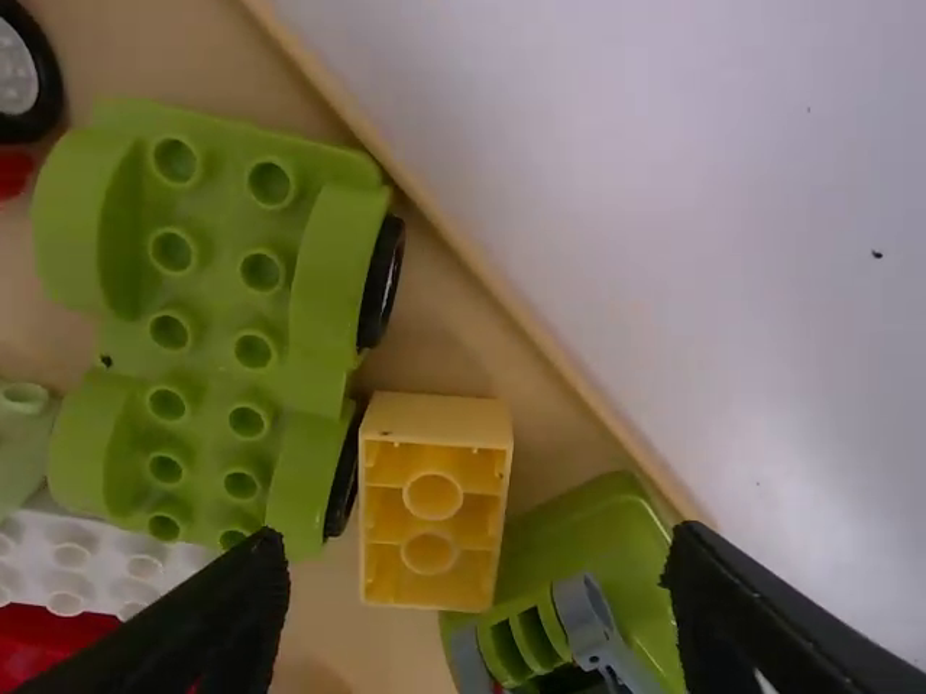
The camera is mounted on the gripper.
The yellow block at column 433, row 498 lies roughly 31 mm from the fingertips.
